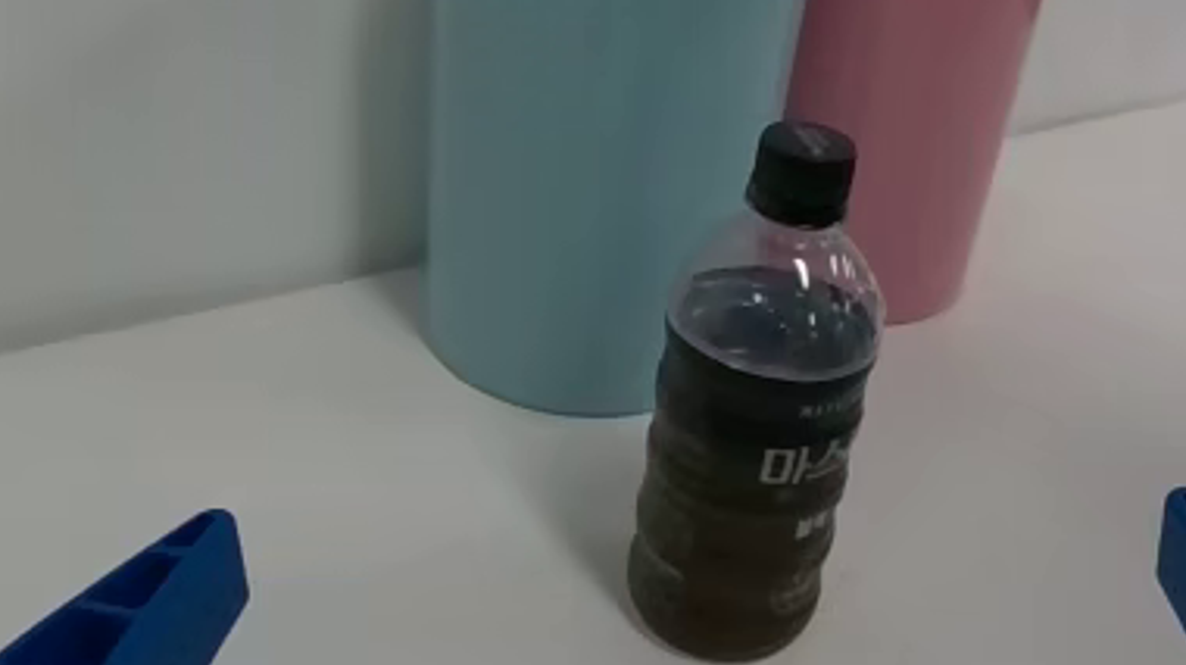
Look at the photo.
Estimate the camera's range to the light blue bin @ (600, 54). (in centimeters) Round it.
46 centimeters
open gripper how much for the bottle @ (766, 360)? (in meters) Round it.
0.06 meters
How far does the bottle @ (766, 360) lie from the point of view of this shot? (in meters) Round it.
0.37 meters
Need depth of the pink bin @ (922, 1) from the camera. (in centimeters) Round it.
55 centimeters
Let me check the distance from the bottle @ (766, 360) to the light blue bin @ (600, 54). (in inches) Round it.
6 inches
